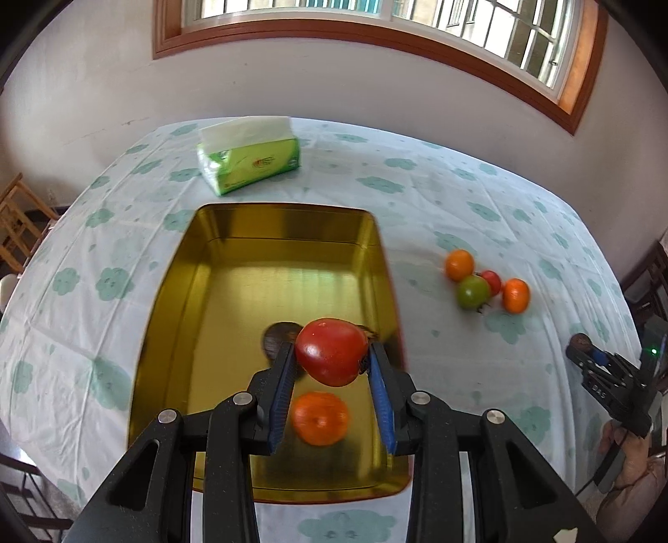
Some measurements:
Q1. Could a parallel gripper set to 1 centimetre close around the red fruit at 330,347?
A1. no

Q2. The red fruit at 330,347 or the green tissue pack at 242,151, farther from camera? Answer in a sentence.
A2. Between the green tissue pack at 242,151 and the red fruit at 330,347, the one that lies farther from the camera is the green tissue pack.

